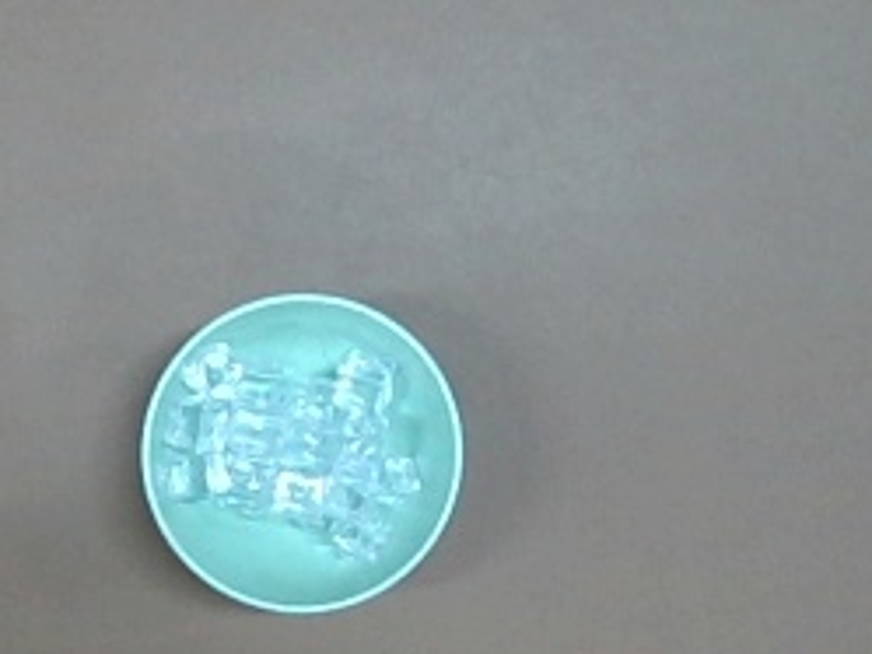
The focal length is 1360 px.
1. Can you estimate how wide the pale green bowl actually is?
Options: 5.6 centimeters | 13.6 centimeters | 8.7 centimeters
13.6 centimeters
